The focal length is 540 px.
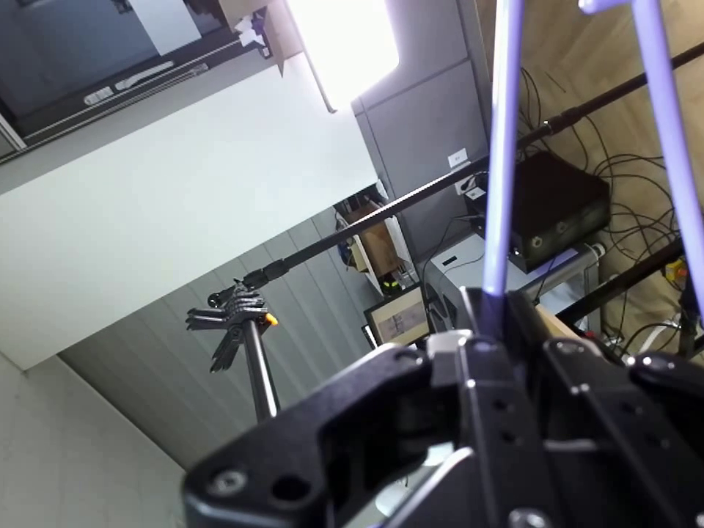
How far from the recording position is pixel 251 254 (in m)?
3.36

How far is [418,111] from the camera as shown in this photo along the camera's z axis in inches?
111.28

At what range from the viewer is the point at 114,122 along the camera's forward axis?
103.51 inches

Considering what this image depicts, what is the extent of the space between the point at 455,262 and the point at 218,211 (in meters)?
1.26

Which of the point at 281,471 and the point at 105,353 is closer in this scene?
the point at 281,471

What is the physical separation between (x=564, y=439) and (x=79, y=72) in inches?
124.13

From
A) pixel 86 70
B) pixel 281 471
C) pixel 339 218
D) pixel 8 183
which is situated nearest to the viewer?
pixel 281 471

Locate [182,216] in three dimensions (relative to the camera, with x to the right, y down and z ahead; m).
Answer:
(-0.814, -0.229, 2.686)

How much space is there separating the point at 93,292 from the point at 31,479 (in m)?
0.85

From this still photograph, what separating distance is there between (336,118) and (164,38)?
932mm

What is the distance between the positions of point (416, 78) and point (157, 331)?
7.199ft

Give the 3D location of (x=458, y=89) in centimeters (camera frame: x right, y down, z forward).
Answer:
(57.0, -93.3, 283.4)

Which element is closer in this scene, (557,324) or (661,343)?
(557,324)

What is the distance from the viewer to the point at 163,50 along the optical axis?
276.5cm

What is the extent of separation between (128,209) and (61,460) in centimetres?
127.5

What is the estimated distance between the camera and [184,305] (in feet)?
11.28

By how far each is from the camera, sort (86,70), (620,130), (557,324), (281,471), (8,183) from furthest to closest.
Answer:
(86,70)
(8,183)
(620,130)
(557,324)
(281,471)

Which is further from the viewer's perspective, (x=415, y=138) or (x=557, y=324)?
(x=415, y=138)

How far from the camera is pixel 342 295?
3.80 metres

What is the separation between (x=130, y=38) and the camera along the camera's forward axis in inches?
108.74

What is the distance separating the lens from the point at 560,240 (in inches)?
97.76

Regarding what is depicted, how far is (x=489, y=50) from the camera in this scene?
2.77 meters

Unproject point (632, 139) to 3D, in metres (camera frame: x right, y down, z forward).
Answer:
(1.161, -0.516, 2.141)
